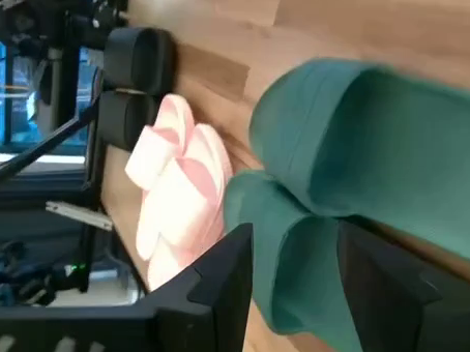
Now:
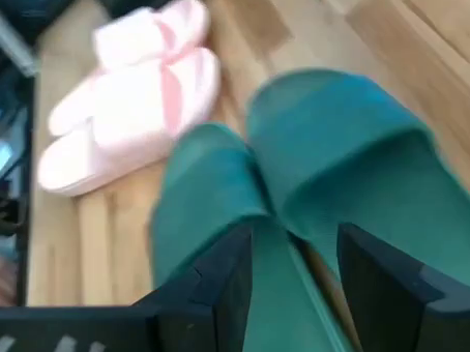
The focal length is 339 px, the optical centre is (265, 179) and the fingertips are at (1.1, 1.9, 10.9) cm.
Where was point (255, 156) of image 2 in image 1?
[275, 177]
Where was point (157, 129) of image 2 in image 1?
[203, 205]
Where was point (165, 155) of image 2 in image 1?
[222, 222]
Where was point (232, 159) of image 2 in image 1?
[262, 191]
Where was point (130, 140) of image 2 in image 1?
[191, 226]
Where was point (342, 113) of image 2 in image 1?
[308, 100]
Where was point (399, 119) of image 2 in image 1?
[346, 76]
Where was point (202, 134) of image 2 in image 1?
[233, 186]
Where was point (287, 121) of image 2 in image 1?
[277, 135]
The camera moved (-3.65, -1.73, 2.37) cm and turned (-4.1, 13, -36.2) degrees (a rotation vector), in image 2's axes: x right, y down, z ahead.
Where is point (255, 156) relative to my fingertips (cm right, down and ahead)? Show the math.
Same point in image 1: (275, 177)
Lens distortion: small
With the camera's turn undone = (275, 177) rotated by (4.1, -13, 36.2) degrees = (209, 136)
Parallax in x = 209 - 255 = -46 px
Pixels from centre = 209 - 265 = -56 px
Depth = (focal length * move right - pixels from centre * move ahead) / parallax = (339 * (-3.65) - (-56) * 2.37) / (-46) = (-1237.35 - (-132.72)) / (-46) = -1104.63 / (-46) = 24.0 cm
Right of the camera = (x - centre x) * depth / focal length = (255 - 265) * 24.0 / 339 = -0.7 cm
Down from the camera = (y - centre y) * depth / focal length = (156 - 179) * 24.0 / 339 = -1.6 cm
Offset = (right, down, depth) - fingertips = (-0.7, -1.6, 24.0) - (1.1, 1.9, 10.9) = (-1.8, -3.5, 13.1) cm
Between the fingers? no
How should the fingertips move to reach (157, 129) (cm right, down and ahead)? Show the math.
Same point in image 1: (203, 205)
Lens distortion: small
With the camera's turn undone = (203, 205) rotated by (4.1, -13, 36.2) degrees = (128, 114)
Parallax in x = 128 - 157 = -29 px
Pixels from centre = 128 - 265 = -137 px
Depth = (focal length * move right - pixels from centre * move ahead) / parallax = (339 * (-3.65) - (-137) * 2.37) / (-29) = (-1237.35 - (-324.69)) / (-29) = -912.66 / (-29) = 31.5 cm
Right of the camera = (x - centre x) * depth / focal length = (157 - 265) * 31.5 / 339 = -10.0 cm
Down from the camera = (y - centre y) * depth / focal length = (129 - 179) * 31.5 / 339 = -4.6 cm
Offset = (right, down, depth) - fingertips = (-10.0, -4.6, 31.5) - (1.1, 1.9, 10.9) = (-11.1, -6.5, 20.6) cm
Between the fingers? no
